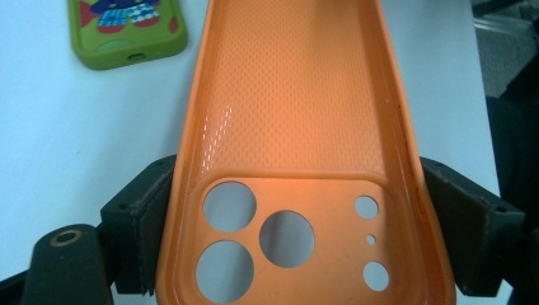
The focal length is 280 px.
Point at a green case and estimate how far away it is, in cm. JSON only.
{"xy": [127, 32], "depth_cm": 18.8}
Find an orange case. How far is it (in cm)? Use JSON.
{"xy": [298, 130], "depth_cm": 11.0}
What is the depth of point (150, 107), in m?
0.177
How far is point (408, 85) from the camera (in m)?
0.202
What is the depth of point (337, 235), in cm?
8.7
